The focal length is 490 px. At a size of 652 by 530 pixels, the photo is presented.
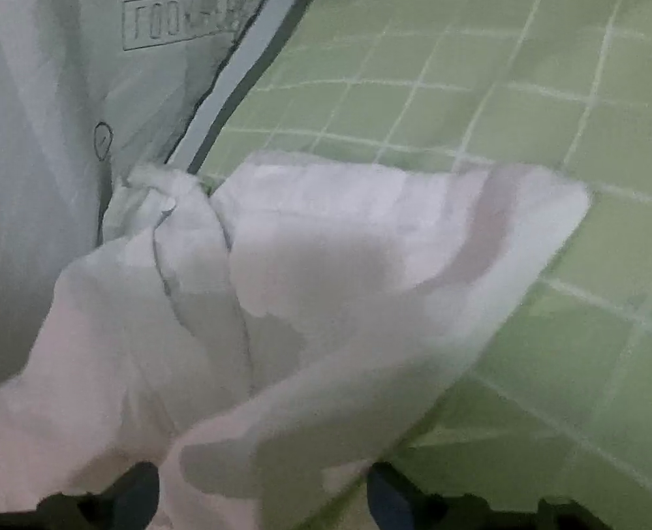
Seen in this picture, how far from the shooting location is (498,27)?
20.8 centimetres

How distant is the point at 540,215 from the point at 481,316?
0.130ft

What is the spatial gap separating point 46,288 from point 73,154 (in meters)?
0.094

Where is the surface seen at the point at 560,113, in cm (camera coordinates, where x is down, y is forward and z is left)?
(-6.2, 17.0, -9.3)

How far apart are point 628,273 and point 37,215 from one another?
1.041ft

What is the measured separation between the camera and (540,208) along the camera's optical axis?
0.495 ft

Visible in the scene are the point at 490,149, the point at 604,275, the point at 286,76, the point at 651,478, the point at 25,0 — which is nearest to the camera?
the point at 651,478

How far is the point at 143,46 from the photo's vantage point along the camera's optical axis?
0.968ft

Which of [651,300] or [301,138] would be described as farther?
[301,138]

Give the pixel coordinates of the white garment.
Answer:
[322,303]

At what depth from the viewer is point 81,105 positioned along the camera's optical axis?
27.7 centimetres

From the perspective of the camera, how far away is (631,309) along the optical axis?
0.424 ft

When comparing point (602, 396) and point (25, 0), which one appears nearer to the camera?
point (602, 396)

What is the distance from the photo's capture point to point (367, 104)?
9.75 inches

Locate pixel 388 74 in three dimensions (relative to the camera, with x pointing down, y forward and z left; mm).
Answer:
(-103, 246, -35)

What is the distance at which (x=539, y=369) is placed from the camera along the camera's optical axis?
142 millimetres

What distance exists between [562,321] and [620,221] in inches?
1.57

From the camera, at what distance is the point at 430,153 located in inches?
8.11
